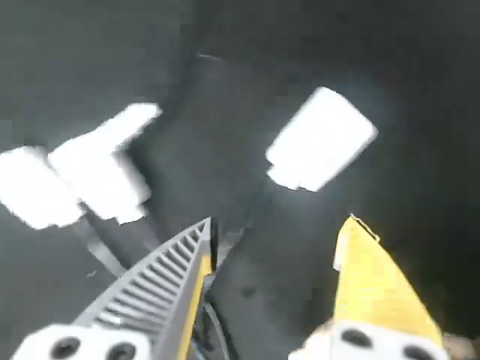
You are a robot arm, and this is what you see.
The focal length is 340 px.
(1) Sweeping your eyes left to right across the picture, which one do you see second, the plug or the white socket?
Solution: The white socket.
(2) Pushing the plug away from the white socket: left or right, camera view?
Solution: Left.
